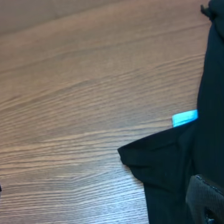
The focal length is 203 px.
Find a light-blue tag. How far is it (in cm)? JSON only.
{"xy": [183, 117], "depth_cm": 32.2}
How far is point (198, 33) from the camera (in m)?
0.42
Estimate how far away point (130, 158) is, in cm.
28.5
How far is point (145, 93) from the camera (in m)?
0.37
